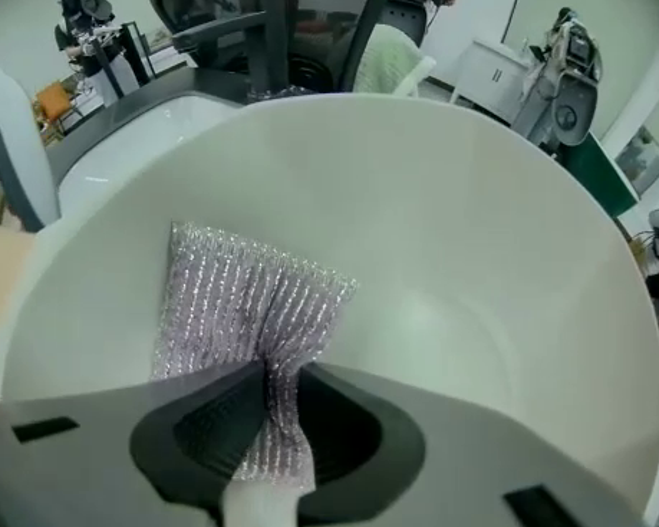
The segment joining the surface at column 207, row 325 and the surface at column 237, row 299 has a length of 2 centimeters.
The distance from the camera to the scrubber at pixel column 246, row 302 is 10 centimeters.
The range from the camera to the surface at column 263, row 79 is 24 centimeters.
